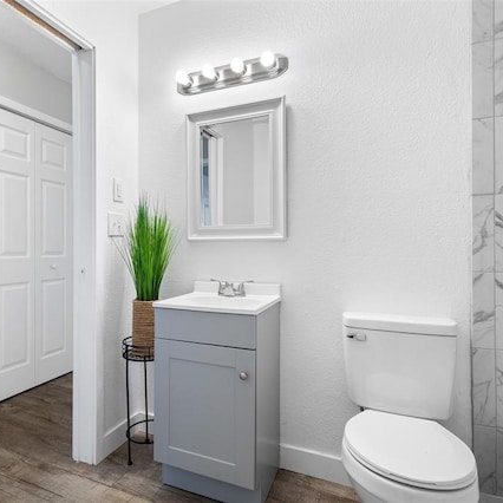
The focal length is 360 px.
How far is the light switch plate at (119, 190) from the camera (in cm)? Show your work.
Edge pixels: (118, 178), (118, 202)
Real size ≈ 12.9 cm
Size in pixels = 202 - 178 = 24 px
Depth = focal length × real size / size in pixels = 360 × 12.9 / 24 = 193.5 cm
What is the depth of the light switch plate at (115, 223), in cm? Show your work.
Edge pixels: (116, 212), (116, 237)
Real size ≈ 13.1 cm
Size in pixels = 237 - 212 = 25 px
Depth = focal length × real size / size in pixels = 360 × 13.1 / 25 = 188.6 cm
